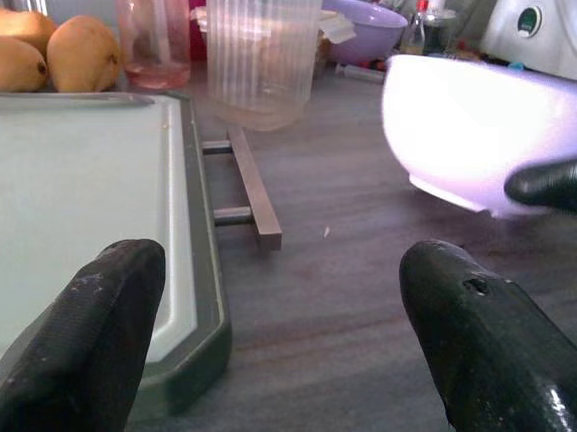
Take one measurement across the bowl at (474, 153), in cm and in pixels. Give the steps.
Physical size ≈ 6.5 cm
Opposite edges: (465, 207), (489, 65)
Apparent size = √((489 - 465)² + (207 - 65)²) = 144 px
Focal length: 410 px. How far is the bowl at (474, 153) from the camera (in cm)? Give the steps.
Distance = focal length × physical size / apparent size = 410 × 6.5 / 144 = 18.5 cm
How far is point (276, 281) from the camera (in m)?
0.18
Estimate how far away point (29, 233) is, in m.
0.16
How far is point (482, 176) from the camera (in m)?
0.18
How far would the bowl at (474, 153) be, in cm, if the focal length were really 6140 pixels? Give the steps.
Distance = focal length × physical size / apparent size = 6140 × 6.5 / 144 = 277.2 cm
